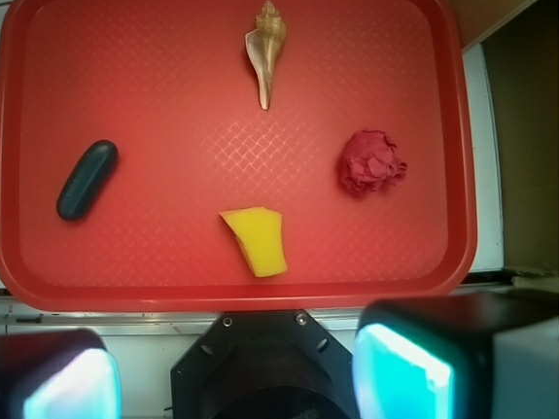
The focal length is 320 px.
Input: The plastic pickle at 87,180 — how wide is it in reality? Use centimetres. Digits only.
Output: 2.8
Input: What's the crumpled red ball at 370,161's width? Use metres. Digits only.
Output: 0.048
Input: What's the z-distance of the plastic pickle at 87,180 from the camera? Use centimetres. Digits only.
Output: 26.0
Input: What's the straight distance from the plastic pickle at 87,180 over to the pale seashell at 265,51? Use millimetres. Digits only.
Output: 188
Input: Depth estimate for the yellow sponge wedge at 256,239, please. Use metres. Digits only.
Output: 0.250
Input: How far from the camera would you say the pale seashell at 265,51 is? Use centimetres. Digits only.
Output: 27.4
